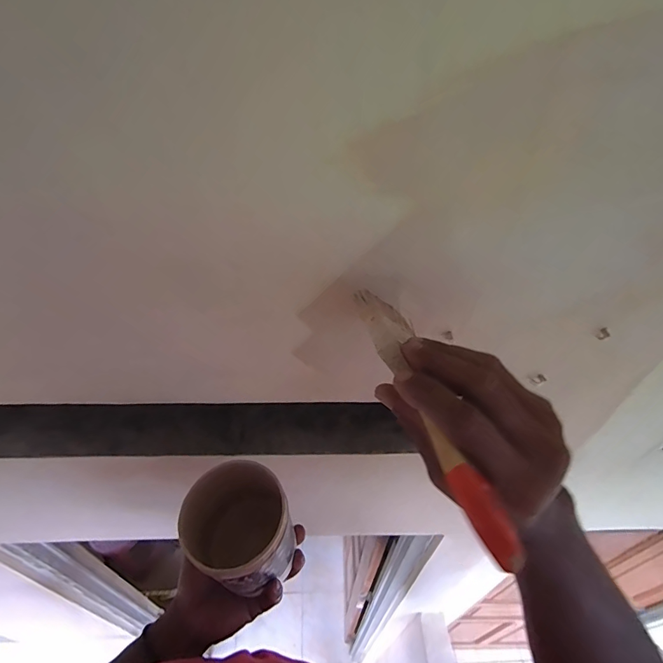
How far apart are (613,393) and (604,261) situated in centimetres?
20.2

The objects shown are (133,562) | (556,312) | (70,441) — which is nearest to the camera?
(556,312)

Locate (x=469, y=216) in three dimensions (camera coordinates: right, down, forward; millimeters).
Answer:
(106, -88, 293)

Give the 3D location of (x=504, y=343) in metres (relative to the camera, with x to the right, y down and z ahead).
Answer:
(0.173, 0.012, 0.384)

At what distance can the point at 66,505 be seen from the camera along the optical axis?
4.961 feet

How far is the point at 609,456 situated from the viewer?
549mm

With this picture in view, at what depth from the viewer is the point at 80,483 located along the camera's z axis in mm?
1514

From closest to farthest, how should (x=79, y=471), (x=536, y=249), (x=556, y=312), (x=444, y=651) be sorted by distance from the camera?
(x=536, y=249)
(x=556, y=312)
(x=444, y=651)
(x=79, y=471)

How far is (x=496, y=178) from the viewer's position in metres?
0.28

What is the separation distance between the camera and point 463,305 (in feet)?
1.16

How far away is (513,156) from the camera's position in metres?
0.27

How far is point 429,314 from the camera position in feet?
1.16

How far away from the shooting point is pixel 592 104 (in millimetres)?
245

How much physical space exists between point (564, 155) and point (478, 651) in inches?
106.42

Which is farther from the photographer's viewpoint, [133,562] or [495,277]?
[133,562]

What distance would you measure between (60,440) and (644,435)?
795 mm

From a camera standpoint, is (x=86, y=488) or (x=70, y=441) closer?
(x=70, y=441)

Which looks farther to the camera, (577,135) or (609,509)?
(609,509)

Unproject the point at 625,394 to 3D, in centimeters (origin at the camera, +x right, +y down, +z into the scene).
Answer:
(34.3, 7.3, 44.9)

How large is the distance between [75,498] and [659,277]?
1906mm

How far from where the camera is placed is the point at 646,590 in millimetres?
1416

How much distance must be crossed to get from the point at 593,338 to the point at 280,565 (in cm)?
40.6

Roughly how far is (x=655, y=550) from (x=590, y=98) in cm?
136.0
